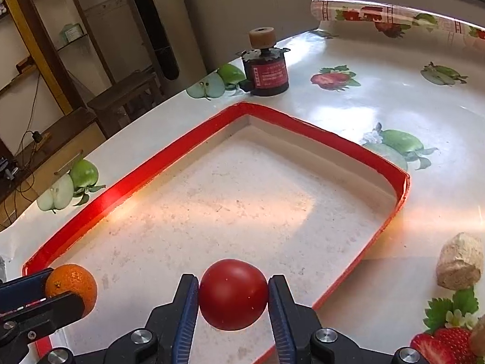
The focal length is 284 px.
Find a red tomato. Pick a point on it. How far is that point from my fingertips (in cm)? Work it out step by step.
Where the fingertips would meet: at (233, 287), depth ≈ 12.9 cm
Red tomato: at (233, 294), depth ≈ 11.0 cm
Forward = object depth − fingertip depth = 11.0 − 12.9 = -1.9 cm
Right of the fingertips ≈ 0.0 cm
Down from the fingertips ≈ -0.3 cm
Straight-line distance = √(forward² + right² + down²) = √((-1.9)² + 0.0² + (-0.3)²) = 1.9 cm
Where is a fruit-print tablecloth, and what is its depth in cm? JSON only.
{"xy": [454, 177], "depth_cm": 20.5}
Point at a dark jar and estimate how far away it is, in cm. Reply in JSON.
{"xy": [266, 70], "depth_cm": 33.4}
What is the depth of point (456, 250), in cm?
13.9
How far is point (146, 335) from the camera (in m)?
0.08
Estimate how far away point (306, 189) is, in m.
0.24
